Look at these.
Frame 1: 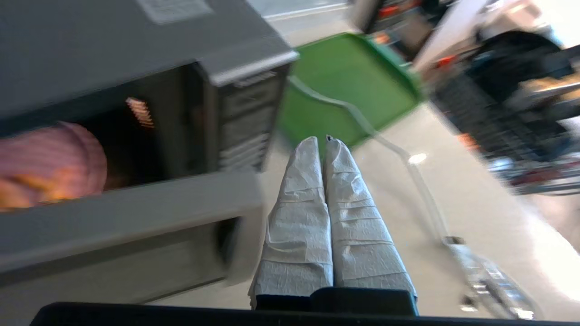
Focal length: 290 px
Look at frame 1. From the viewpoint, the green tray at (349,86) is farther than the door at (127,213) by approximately 21.4 in.
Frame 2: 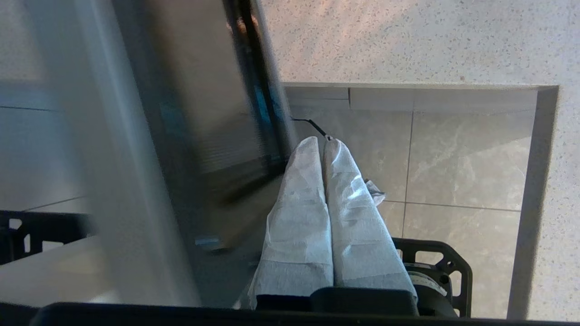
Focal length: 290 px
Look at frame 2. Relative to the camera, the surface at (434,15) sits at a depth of 12.5 in.
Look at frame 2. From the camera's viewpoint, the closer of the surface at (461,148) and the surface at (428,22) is the surface at (428,22).
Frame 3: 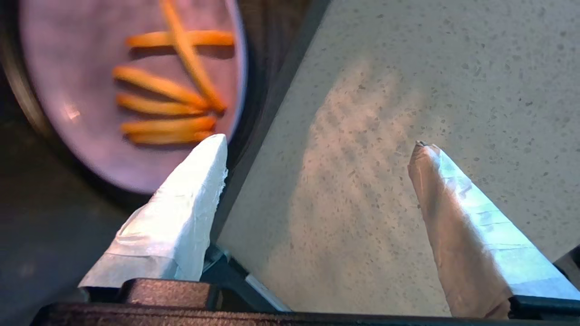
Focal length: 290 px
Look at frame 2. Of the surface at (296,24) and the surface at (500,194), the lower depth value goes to the surface at (296,24).
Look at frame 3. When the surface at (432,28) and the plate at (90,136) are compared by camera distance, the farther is the plate at (90,136).
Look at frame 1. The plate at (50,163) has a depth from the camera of 15.3 in.
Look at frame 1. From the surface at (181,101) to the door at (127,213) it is 5.2 in.
